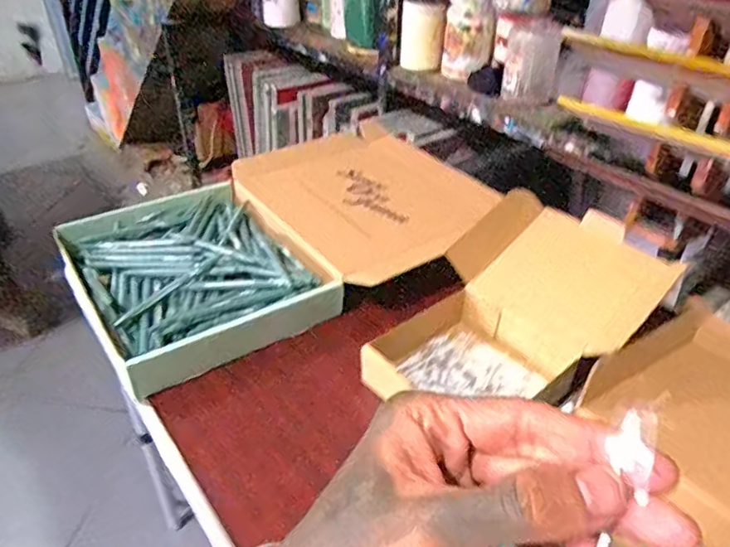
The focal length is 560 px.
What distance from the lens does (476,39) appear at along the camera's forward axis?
109.1 cm

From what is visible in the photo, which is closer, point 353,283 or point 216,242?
point 353,283

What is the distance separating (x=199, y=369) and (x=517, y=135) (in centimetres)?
72.4

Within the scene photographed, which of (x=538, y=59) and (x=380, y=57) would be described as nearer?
(x=538, y=59)

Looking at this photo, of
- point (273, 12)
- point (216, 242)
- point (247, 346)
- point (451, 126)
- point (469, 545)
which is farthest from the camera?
point (273, 12)

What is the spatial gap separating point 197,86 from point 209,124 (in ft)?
0.62

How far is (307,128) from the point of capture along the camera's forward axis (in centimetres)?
143.1

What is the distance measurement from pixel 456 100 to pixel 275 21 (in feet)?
2.08

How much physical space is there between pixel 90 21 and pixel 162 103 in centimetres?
44.8

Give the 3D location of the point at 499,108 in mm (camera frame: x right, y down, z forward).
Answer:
(251, -308, 1049)

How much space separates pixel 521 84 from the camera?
1023 millimetres

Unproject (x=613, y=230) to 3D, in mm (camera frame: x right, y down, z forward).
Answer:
(282, -48, 639)

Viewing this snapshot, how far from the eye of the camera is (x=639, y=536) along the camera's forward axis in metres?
0.18

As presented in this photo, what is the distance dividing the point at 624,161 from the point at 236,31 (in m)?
1.06

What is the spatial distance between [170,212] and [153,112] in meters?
1.26

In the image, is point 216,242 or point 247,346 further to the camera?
point 216,242

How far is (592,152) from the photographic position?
3.025 feet

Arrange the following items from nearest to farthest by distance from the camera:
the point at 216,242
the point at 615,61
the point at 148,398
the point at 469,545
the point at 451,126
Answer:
1. the point at 469,545
2. the point at 148,398
3. the point at 216,242
4. the point at 615,61
5. the point at 451,126

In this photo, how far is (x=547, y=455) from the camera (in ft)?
0.66

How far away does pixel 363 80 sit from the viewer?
4.221 feet

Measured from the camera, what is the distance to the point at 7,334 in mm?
1243

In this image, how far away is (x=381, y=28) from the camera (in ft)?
3.94

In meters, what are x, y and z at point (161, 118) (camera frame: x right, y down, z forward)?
(-0.686, -0.524, 1.899)
